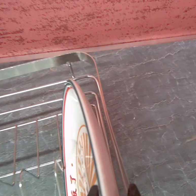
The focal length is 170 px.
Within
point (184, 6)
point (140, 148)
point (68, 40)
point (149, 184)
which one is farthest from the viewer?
point (68, 40)

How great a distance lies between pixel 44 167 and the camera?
25.0cm

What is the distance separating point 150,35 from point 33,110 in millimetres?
272

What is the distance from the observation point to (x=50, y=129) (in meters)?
0.28

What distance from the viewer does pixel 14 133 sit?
0.920ft

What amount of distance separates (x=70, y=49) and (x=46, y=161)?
222mm

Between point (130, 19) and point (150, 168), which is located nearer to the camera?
point (150, 168)

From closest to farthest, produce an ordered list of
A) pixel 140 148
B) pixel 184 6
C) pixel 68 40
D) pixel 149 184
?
pixel 149 184, pixel 140 148, pixel 184 6, pixel 68 40

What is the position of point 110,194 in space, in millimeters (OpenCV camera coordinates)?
(5, 33, 63)

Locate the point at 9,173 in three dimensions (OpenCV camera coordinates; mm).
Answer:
(-122, 100, 252)

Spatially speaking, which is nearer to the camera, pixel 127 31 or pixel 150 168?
pixel 150 168

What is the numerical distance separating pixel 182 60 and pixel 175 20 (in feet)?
0.27

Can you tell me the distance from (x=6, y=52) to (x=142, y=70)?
0.28 metres

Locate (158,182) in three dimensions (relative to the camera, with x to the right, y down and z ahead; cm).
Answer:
(8.1, 10.5, 22.2)

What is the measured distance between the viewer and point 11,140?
0.28 m

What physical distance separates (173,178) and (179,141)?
0.165 ft

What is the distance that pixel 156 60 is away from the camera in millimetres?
316

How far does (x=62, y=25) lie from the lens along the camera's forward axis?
1.069ft

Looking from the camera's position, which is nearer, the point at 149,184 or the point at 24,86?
the point at 149,184

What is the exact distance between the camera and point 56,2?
288 mm

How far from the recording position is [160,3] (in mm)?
296

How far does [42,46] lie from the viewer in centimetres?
36.6

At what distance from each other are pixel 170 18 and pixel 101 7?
13.6 cm
